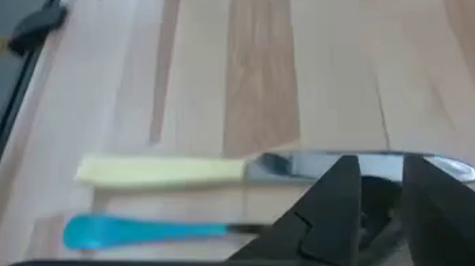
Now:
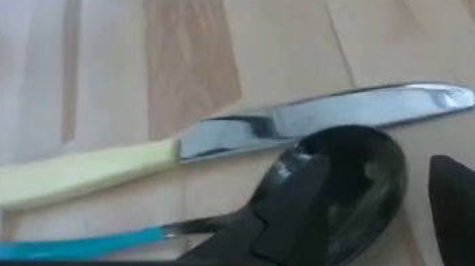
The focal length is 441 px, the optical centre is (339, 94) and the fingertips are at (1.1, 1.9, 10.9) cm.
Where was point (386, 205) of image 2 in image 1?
[395, 238]
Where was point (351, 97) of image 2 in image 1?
[385, 157]
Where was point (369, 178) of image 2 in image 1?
[390, 217]
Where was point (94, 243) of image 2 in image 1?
[168, 229]
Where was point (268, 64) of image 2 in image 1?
[325, 117]
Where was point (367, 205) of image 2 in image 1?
[384, 235]
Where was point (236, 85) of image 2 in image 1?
[296, 128]
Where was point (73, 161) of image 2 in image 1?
[161, 161]
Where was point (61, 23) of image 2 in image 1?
[156, 45]
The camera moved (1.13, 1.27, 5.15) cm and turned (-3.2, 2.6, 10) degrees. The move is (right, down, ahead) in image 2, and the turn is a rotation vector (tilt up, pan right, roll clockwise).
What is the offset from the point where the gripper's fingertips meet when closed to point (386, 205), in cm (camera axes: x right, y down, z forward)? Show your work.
Same point in image 1: (395, 238)
Lens distortion: small, but the point shifts too little to triangulate reliably
Depth by eye ≈ 12.1 cm
Right of the camera = (x − centre x) × depth ÷ focal length = (386 − 339) × 12.1 ÷ 441 = 1.3 cm
Down from the camera = (y − centre y) × depth ÷ focal length = (205 − 94) × 12.1 ÷ 441 = 3.0 cm
Offset = (right, down, depth) − fingertips = (1.3, 3.0, 12.1) − (1.1, 1.9, 10.9) = (0.2, 1.1, 1.2) cm
Between the fingers? maybe
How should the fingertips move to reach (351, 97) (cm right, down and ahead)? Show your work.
Same point in image 1: (385, 157)
Lens distortion: small
With the camera's turn undone = (385, 157) rotated by (3.2, -2.6, -10) degrees = (373, 125)
Disparity in y = 125 − 97 = 28 px
Pixels from centre = 125 − 94 = 31 px
Depth = (focal length × move down − pixels from centre × move ahead) ÷ disparity = (441 × 1.27 − 31 × 5.15) ÷ 28 = (560.07 − 159.65) ÷ 28 = 400.42 ÷ 28 = 14.3 cm
Right of the camera = (x − centre x) × depth ÷ focal length = (351 − 339) × 14.3 ÷ 441 = 0.4 cm
Down from the camera = (y − centre y) × depth ÷ focal length = (97 − 94) × 14.3 ÷ 441 = 0.1 cm
Offset = (right, down, depth) − fingertips = (0.4, 0.1, 14.3) − (1.1, 1.9, 10.9) = (-0.7, -1.8, 3.4) cm
Between the fingers? no
